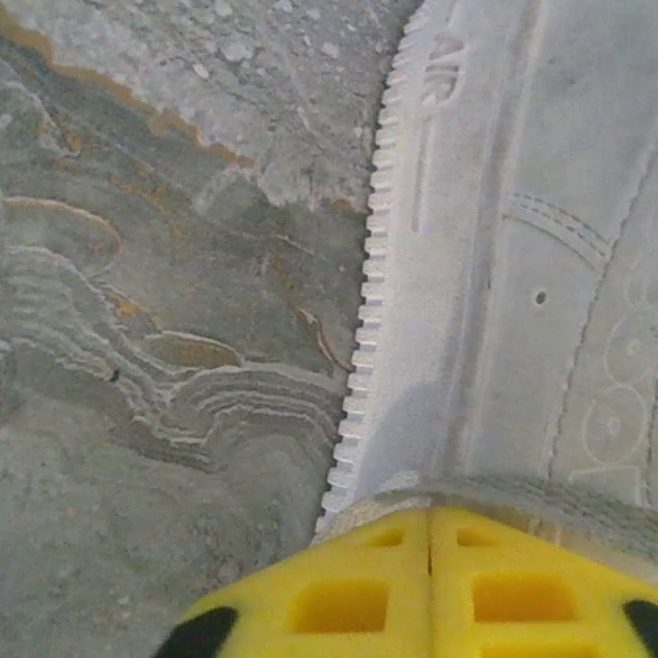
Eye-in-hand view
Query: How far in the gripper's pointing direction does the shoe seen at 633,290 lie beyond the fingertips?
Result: 0.011m
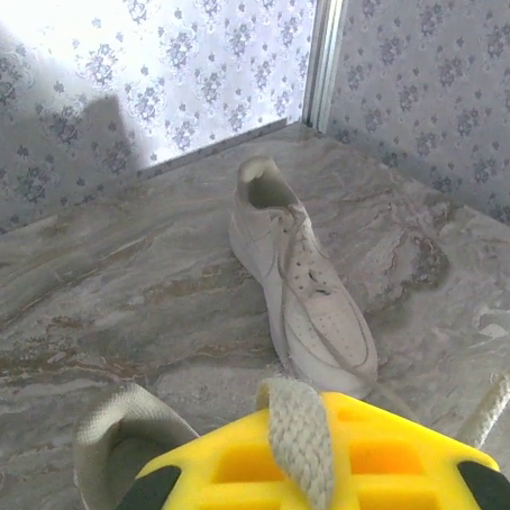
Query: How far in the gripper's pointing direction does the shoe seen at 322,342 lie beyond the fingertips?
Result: 0.246m
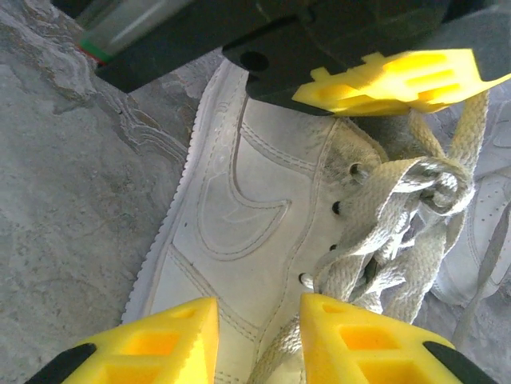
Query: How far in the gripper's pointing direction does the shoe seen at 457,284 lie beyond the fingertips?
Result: 0.113m
